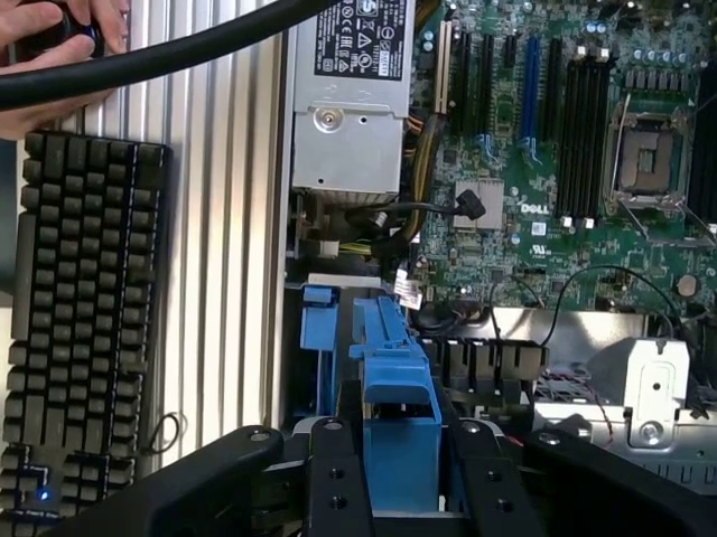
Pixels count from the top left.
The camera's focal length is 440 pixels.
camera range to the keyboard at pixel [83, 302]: 39.4 centimeters
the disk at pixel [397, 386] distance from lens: 11.5 centimeters
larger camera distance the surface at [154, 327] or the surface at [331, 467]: the surface at [154, 327]
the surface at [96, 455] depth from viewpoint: 40.9 centimeters
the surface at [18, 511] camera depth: 41.6 centimeters
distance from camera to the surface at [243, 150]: 42.0 centimeters
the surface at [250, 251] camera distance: 42.7 centimeters
